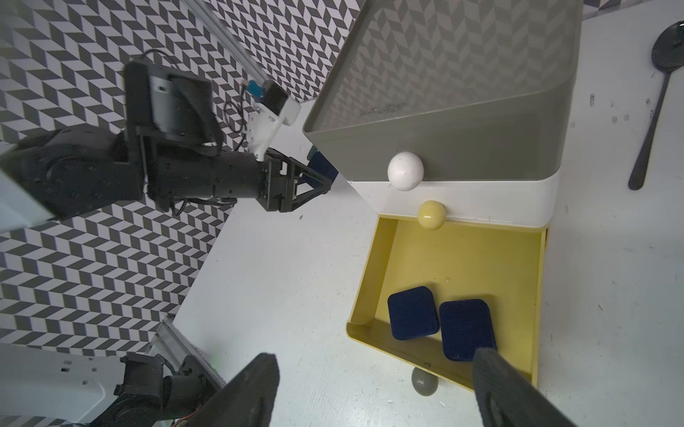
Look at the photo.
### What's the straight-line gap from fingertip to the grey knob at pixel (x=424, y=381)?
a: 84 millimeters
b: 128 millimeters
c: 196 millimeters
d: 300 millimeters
c

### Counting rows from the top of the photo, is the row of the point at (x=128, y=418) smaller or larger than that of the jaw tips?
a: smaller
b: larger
b

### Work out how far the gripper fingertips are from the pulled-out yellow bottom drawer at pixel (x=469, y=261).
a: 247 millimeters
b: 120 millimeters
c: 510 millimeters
a

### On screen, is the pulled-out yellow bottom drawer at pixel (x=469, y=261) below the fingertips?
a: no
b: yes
a

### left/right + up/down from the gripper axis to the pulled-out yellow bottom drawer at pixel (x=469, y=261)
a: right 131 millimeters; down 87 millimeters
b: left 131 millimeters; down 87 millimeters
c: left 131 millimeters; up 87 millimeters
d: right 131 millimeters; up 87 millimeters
a

